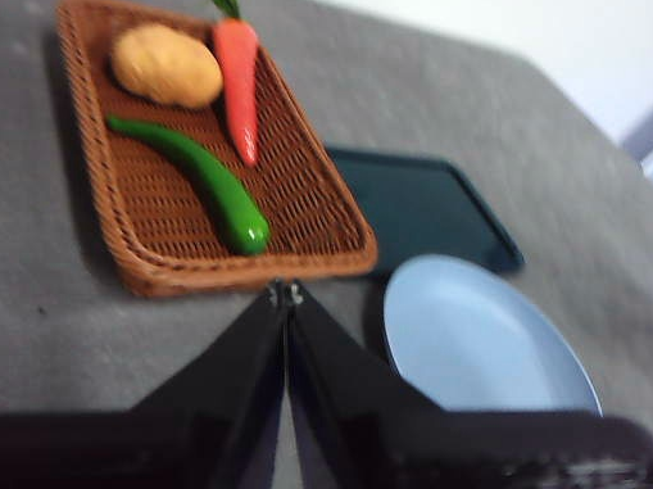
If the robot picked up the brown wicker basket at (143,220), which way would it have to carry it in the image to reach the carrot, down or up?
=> Up
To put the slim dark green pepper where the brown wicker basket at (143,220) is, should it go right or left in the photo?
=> Left
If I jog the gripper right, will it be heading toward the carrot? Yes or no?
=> No
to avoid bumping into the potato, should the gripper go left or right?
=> Right
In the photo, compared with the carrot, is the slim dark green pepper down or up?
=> Down
